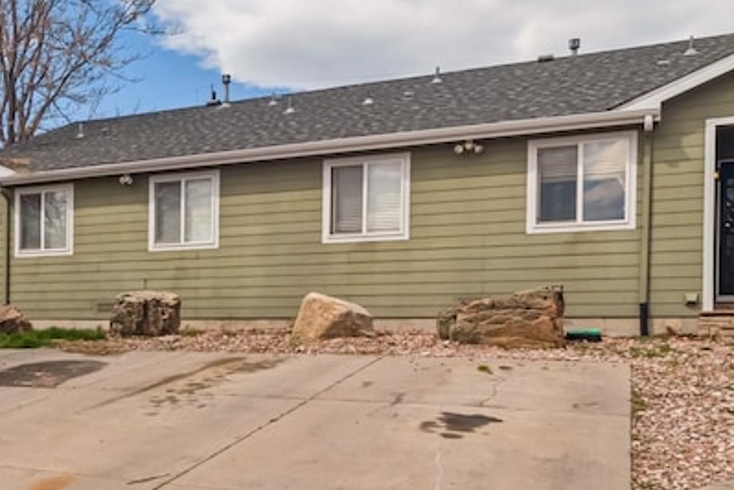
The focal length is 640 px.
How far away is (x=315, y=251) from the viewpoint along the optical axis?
34.1ft

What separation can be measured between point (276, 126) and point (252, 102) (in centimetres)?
279

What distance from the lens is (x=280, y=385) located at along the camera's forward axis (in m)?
6.09

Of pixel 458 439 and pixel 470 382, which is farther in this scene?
pixel 470 382

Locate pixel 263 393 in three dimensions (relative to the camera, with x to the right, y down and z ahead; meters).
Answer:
(-0.92, 1.33, 5.86)

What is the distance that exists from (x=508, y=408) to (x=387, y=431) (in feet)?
3.42

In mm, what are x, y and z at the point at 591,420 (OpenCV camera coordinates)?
(1635, 1275, 4534)

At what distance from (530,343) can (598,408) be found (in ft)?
8.59

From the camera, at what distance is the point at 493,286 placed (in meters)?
9.21

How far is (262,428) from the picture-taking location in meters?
4.83

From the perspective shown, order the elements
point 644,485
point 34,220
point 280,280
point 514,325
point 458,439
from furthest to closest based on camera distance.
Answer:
1. point 34,220
2. point 280,280
3. point 514,325
4. point 458,439
5. point 644,485

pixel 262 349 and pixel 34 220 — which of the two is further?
pixel 34 220

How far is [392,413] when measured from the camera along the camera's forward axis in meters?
4.98

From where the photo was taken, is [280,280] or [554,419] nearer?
[554,419]

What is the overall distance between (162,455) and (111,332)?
633 centimetres

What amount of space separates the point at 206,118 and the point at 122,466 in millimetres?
10611

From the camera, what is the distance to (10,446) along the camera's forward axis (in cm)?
476

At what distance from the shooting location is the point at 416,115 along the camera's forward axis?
409 inches

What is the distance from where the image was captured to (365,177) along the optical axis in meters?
10.1

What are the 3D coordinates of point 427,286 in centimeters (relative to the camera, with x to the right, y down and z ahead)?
(93, 62, 962)

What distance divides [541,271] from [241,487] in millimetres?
6134

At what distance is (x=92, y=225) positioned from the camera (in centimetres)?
1234

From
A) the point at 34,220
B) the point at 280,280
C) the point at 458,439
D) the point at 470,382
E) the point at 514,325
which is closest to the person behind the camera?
the point at 458,439
